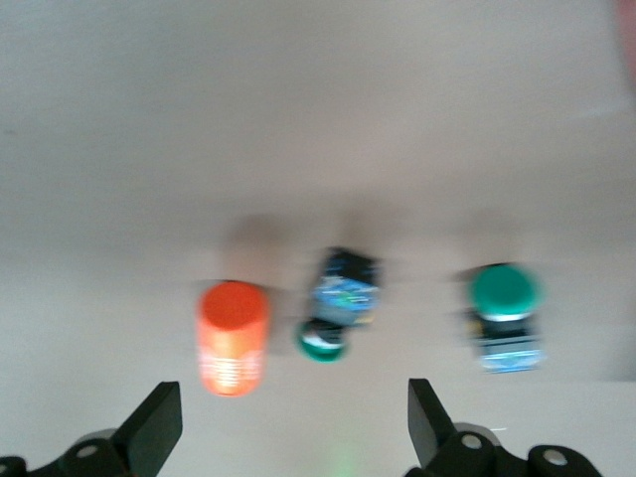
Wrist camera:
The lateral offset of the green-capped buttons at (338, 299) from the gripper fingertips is 2.1 centimetres right.
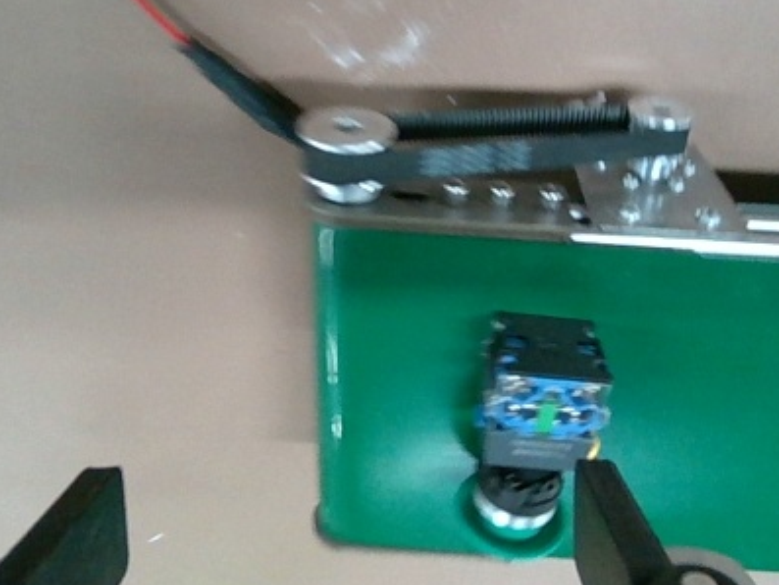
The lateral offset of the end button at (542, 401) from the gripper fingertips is 5.3 centimetres right.
